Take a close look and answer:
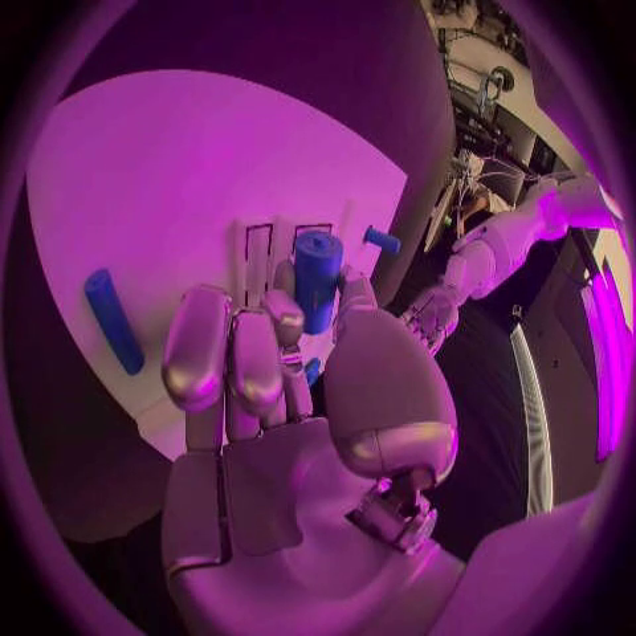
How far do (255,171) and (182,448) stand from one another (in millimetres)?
219

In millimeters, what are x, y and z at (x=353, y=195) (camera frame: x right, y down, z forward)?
(41, -101, 169)

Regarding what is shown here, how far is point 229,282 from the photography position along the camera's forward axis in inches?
4.64

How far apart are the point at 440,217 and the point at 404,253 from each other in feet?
4.217

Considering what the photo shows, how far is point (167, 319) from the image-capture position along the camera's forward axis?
9.1 cm

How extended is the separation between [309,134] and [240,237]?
2.98 inches

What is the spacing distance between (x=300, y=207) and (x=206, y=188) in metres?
0.073

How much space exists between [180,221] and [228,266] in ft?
0.136

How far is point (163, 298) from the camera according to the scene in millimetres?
84

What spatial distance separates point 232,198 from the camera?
0.090 meters

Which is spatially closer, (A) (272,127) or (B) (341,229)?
(A) (272,127)

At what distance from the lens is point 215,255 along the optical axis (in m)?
0.099

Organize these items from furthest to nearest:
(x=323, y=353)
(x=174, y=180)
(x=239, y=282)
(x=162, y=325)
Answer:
(x=323, y=353)
(x=239, y=282)
(x=162, y=325)
(x=174, y=180)

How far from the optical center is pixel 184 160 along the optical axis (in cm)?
6.0

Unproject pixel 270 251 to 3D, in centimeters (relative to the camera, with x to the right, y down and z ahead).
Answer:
(-2.9, -3.5, 11.7)

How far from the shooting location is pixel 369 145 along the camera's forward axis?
0.479ft

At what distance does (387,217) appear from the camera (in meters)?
0.261

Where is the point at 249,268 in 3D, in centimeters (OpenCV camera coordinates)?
(-4.3, -2.6, 11.4)

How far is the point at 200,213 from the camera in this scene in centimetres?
8.0

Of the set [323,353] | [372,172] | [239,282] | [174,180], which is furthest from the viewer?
[323,353]

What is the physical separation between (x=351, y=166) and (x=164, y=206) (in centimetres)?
15.4

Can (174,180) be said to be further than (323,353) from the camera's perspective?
No

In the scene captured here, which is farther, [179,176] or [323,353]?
[323,353]
